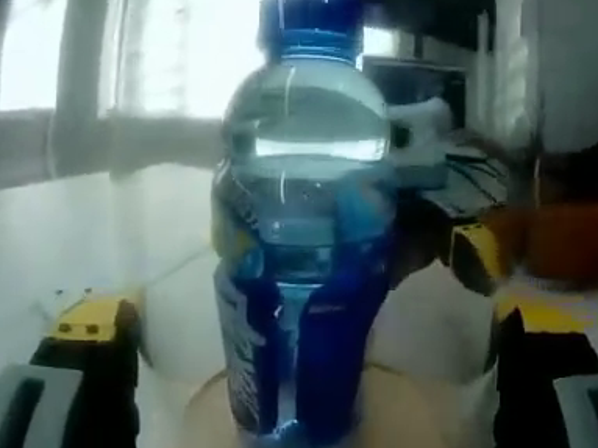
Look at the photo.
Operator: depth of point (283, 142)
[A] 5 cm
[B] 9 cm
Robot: [B] 9 cm
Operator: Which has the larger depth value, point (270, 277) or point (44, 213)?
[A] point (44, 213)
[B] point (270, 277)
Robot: [A] point (44, 213)
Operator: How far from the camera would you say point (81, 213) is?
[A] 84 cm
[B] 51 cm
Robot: [B] 51 cm
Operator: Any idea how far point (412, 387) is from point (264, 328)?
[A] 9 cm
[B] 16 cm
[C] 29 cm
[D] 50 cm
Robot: [B] 16 cm
